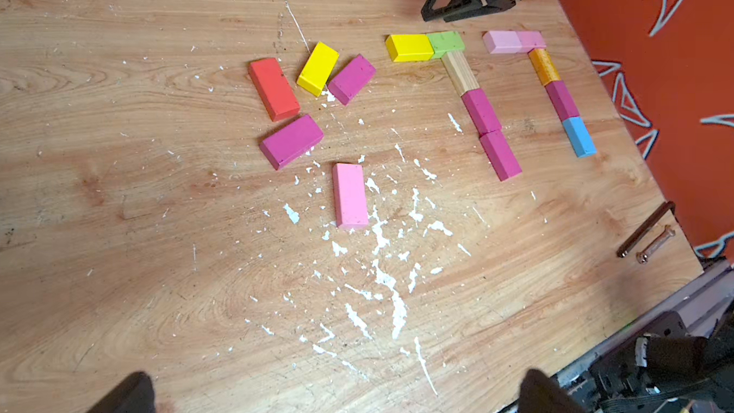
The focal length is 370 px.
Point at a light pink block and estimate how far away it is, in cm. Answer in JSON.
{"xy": [350, 195], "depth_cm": 36.4}
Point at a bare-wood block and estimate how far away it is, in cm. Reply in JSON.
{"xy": [461, 71], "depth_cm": 49.7}
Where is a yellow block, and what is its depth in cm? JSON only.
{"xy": [408, 48], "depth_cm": 46.4}
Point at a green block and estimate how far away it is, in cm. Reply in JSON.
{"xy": [446, 42], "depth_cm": 49.9}
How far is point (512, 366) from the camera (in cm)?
38.0
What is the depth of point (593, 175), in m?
0.542
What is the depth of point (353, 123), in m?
0.411
